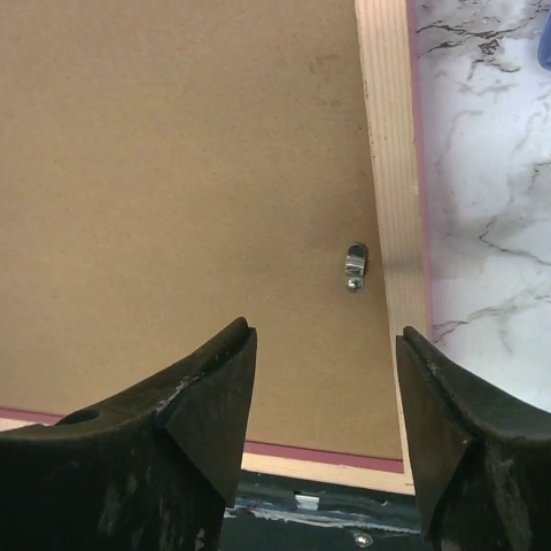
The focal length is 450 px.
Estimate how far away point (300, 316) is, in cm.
20.4
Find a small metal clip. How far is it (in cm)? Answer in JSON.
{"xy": [355, 269], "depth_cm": 18.7}
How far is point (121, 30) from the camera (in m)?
0.17
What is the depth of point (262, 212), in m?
0.19
